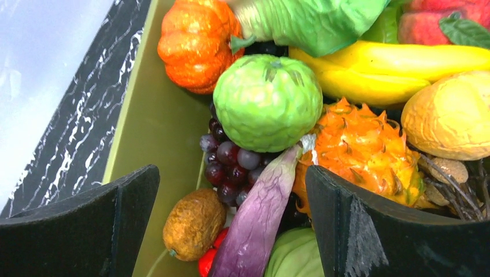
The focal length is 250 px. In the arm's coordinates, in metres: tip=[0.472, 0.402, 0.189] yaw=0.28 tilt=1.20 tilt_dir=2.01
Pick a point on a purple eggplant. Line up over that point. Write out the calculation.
Purple eggplant: pixel (260, 214)
Going straight down, the gripper lands at: (256, 179)
Gap right in the picture ≈ 0.002 m
Gap up in the picture ≈ -0.026 m
Picture right, in the arm's axes = (cos(yaw), sin(yaw)) = (cos(0.28), sin(0.28)) = (0.961, 0.276)
Picture up, in the arm's axes = (-sin(yaw), cos(yaw)) = (-0.276, 0.961)
Move = gap right × picture right + gap up × picture up = 0.002 × (0.961, 0.276) + (-0.026) × (-0.276, 0.961) = (0.009, -0.024) m
New position = tip + move = (0.472, 0.402) + (0.009, -0.024) = (0.481, 0.378) m
Distance to move = √(0.009² + (-0.024)²) = 0.026 m
Lined up before the move (within 0.02 m)? 0.026 ≥ 0.02, so no
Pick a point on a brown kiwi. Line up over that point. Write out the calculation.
Brown kiwi: pixel (193, 221)
Going straight down, the gripper lands at: (256, 179)
Gap right in the picture ≈ -0.061 m
Gap up in the picture ≈ -0.031 m
Picture right, in the arm's axes = (cos(yaw), sin(yaw)) = (cos(0.28), sin(0.28)) = (0.961, 0.276)
Picture up, in the arm's axes = (-sin(yaw), cos(yaw)) = (-0.276, 0.961)
Move = gap right × picture right + gap up × picture up = -0.061 × (0.961, 0.276) + (-0.031) × (-0.276, 0.961) = (-0.050, -0.047) m
New position = tip + move = (0.472, 0.402) + (-0.050, -0.047) = (0.422, 0.355) m
Distance to move = √((-0.050)² + (-0.047)²) = 0.069 m
Lined up before the move (within 0.02 m)? 0.069 ≥ 0.02, so no
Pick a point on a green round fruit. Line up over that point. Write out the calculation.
Green round fruit: pixel (267, 101)
Going straight down, the gripper lands at: (256, 179)
Gap right in the picture ≈ 0.025 m
Gap up in the picture ≈ 0.037 m
Picture right, in the arm's axes = (cos(yaw), sin(yaw)) = (cos(0.28), sin(0.28)) = (0.961, 0.276)
Picture up, in the arm's axes = (-sin(yaw), cos(yaw)) = (-0.276, 0.961)
Move = gap right × picture right + gap up × picture up = 0.025 × (0.961, 0.276) + 0.037 × (-0.276, 0.961) = (0.014, 0.042) m
New position = tip + move = (0.472, 0.402) + (0.014, 0.042) = (0.486, 0.444) m
Distance to move = √(0.014² + 0.042²) = 0.044 m
Lined up before the move (within 0.02 m)? 0.044 ≥ 0.02, so no
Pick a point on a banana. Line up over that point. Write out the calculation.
Banana: pixel (381, 64)
Going straight down, the gripper lands at: (256, 179)
Gap right in the picture ≈ 0.098 m
Gap up in the picture ≈ 0.082 m
Picture right, in the arm's axes = (cos(yaw), sin(yaw)) = (cos(0.28), sin(0.28)) = (0.961, 0.276)
Picture up, in the arm's axes = (-sin(yaw), cos(yaw)) = (-0.276, 0.961)
Move = gap right × picture right + gap up × picture up = 0.098 × (0.961, 0.276) + 0.082 × (-0.276, 0.961) = (0.072, 0.106) m
New position = tip + move = (0.472, 0.402) + (0.072, 0.106) = (0.544, 0.508) m
Distance to move = √(0.072² + 0.106²) = 0.128 m
Lined up before the move (within 0.02 m)? 0.128 ≥ 0.02, so no
